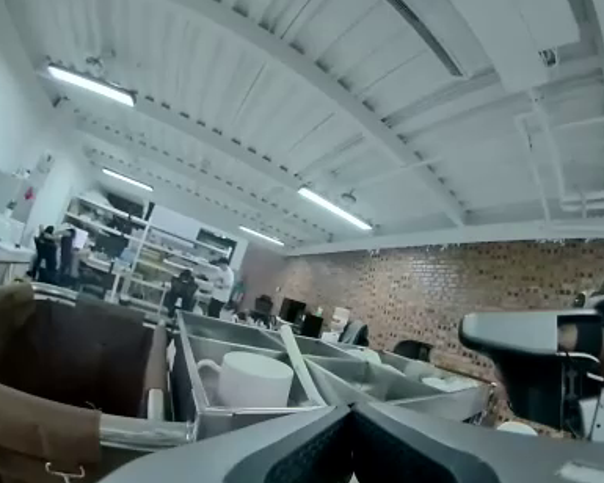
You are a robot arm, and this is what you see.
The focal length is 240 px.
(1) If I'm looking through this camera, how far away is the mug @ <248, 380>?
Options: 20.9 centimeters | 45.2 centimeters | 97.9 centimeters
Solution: 20.9 centimeters
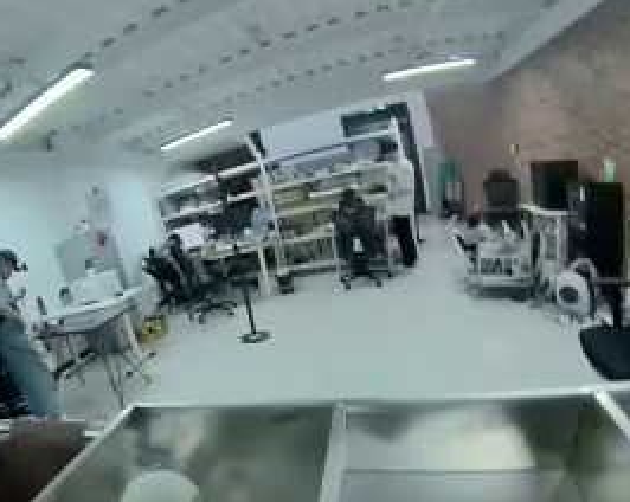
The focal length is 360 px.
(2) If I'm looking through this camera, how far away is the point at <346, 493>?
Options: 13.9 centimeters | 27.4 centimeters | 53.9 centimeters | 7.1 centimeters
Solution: 27.4 centimeters
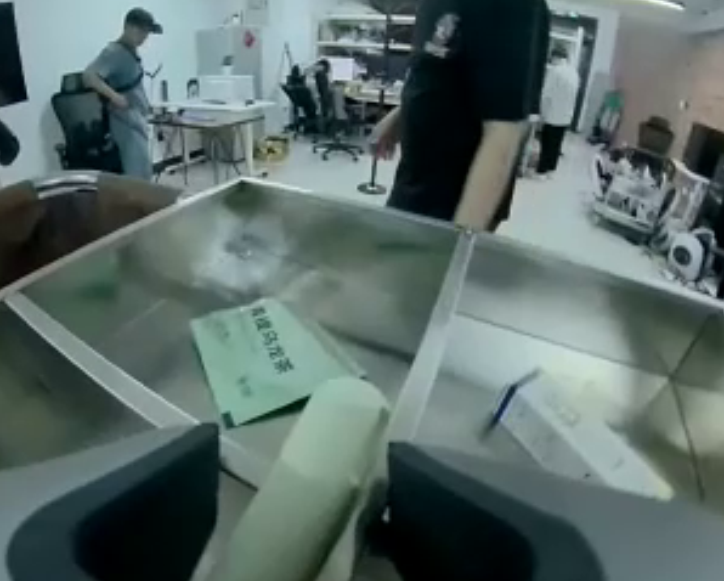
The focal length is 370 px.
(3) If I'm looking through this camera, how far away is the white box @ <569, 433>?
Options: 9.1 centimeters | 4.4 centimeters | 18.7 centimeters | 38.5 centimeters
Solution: 18.7 centimeters
